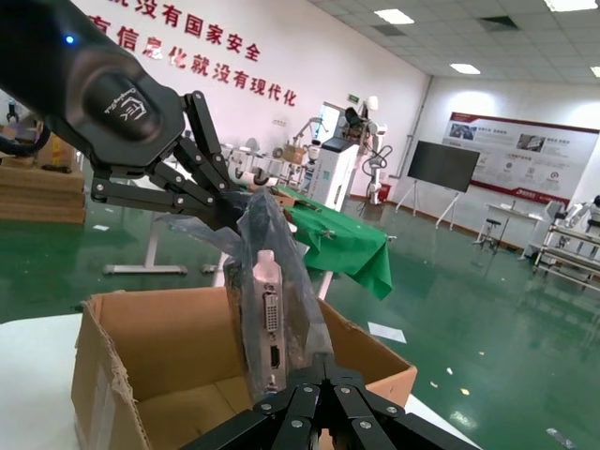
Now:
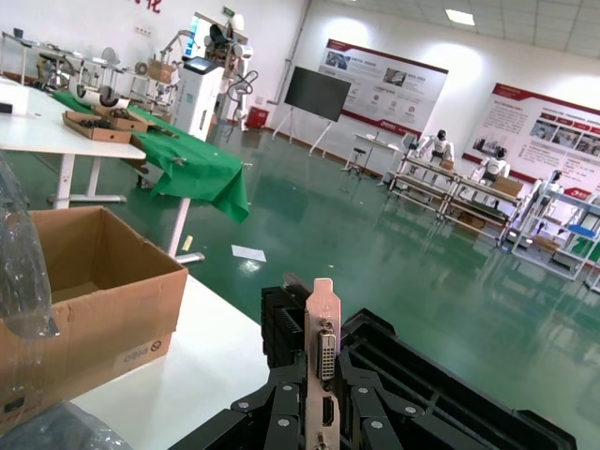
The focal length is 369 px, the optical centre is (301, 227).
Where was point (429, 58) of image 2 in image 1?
[573, 119]
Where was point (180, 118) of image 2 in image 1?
[316, 194]
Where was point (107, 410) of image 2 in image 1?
out of view
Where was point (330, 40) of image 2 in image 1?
[454, 113]
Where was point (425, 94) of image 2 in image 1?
[570, 157]
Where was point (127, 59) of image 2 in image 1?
[265, 146]
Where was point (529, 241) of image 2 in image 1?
out of view
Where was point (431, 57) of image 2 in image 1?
[576, 118]
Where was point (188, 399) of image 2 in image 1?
out of view
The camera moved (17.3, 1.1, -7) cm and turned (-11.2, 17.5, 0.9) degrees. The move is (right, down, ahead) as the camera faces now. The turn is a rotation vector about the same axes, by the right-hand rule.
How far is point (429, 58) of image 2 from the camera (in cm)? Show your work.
Match in image 1: (573, 119)
Lens distortion: small
With the camera's turn undone = (573, 119) rotated by (11.2, -17.5, -0.9) degrees = (438, 56)
Disparity in x = 438 - 429 = 9 px, too small to triangulate
Depth by eye ≈ 639.7 cm
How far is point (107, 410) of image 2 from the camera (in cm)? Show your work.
Match in image 1: out of view, so can't triangulate
Depth by eye ≈ 48.7 cm
